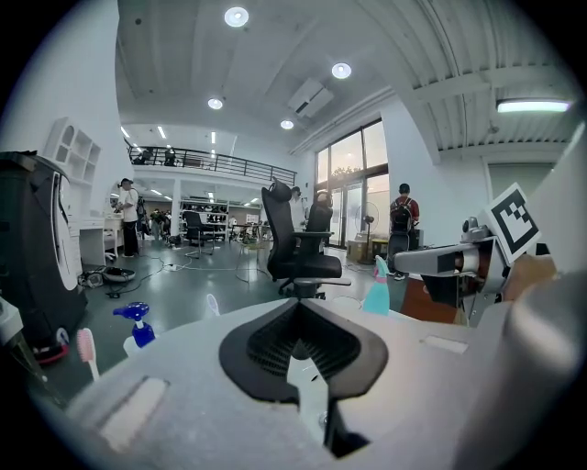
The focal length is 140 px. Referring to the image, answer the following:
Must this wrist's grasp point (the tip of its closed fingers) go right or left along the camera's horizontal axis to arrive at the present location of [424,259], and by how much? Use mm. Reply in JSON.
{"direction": "right", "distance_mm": 147}

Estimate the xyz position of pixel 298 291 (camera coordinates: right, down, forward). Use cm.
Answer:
(0.5, 10.7, 23.7)

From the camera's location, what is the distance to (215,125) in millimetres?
4362

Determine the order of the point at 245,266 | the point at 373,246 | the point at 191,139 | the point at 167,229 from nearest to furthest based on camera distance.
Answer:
the point at 245,266 → the point at 373,246 → the point at 167,229 → the point at 191,139

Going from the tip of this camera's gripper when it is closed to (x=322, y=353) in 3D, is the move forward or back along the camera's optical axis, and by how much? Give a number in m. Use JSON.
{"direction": "back", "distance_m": 0.037}

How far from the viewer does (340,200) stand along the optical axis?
486.3 centimetres

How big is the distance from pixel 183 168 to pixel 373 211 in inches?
262.21

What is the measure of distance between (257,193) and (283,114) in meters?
3.647

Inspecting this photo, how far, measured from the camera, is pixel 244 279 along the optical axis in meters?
1.762

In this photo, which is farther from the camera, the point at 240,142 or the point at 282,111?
the point at 240,142

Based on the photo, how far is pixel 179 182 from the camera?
13.379 ft

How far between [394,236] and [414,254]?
7.028 ft

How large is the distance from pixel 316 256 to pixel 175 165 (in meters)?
6.413

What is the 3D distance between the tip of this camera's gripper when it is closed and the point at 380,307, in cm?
35.6

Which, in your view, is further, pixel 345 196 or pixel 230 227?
pixel 230 227

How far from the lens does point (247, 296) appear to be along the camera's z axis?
4.289ft

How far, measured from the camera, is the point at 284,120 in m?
4.568

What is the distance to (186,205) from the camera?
4.737 metres

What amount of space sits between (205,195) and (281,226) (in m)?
6.453

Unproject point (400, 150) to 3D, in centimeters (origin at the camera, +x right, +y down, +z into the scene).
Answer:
(270.6, -211.5, 278.6)

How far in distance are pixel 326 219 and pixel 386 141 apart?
3612mm

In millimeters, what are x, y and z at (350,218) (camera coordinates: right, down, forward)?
(1852, -458, 4486)

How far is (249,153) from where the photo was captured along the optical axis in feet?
18.874

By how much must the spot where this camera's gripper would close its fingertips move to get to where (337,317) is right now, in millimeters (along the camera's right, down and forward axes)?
(17, -1, -35)

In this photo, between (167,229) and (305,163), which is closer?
(167,229)

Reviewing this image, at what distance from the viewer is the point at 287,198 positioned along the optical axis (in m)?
1.295

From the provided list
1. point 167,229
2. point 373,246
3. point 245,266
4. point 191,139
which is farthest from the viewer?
point 191,139
